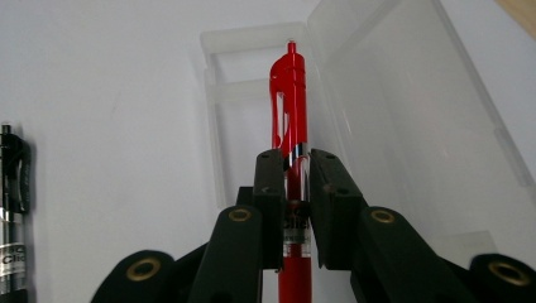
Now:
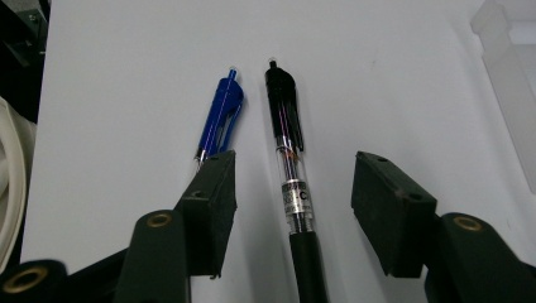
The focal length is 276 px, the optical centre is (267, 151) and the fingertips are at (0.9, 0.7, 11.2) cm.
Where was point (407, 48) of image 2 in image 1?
[147, 89]
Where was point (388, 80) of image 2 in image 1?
[125, 124]
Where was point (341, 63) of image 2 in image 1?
[83, 114]
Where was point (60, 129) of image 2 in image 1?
out of view
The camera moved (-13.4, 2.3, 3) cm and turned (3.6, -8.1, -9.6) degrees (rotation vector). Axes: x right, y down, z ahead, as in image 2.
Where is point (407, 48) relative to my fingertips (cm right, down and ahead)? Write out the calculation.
Same point in image 1: (147, 89)
Lens distortion: small
Without the rotation = (147, 89) rotated by (-3.6, 8.1, 9.6) degrees = (202, 95)
Parallax in x = 202 - 407 = -205 px
Pixels from centre = 202 - 267 = -65 px
Depth = (focal length · move right - pixels from centre · move ahead) / parallax = (276 · (-13.4) - (-65) · 3) / (-205) = (-3698.4 - (-195)) / (-205) = -3503.4 / (-205) = 17.1 cm
Right of the camera = (x - centre x) · depth / focal length = (407 - 267) · 17.1 / 276 = 8.7 cm
Down from the camera = (y - centre y) · depth / focal length = (48 - 151) · 17.1 / 276 = -6.4 cm
Offset = (right, down, depth) - fingertips = (8.7, -6.4, 17.1) - (0.9, 0.7, 11.2) = (7.8, -7.1, 5.9) cm
Between the fingers? no
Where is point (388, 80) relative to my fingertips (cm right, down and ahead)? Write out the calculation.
Same point in image 1: (125, 124)
Lens distortion: small
Without the rotation = (125, 124) rotated by (-3.6, 8.1, 9.6) degrees = (176, 124)
Parallax in x = 176 - 388 = -212 px
Pixels from centre = 176 - 267 = -91 px
Depth = (focal length · move right - pixels from centre · move ahead) / parallax = (276 · (-13.4) - (-91) · 3) / (-212) = (-3698.4 - (-273)) / (-212) = -3425.4 / (-212) = 16.2 cm
Right of the camera = (x - centre x) · depth / focal length = (388 - 267) · 16.2 / 276 = 7.1 cm
Down from the camera = (y - centre y) · depth / focal length = (80 - 151) · 16.2 / 276 = -4.2 cm
Offset = (right, down, depth) - fingertips = (7.1, -4.2, 16.2) - (0.9, 0.7, 11.2) = (6.2, -4.9, 5.0) cm
Between the fingers? no
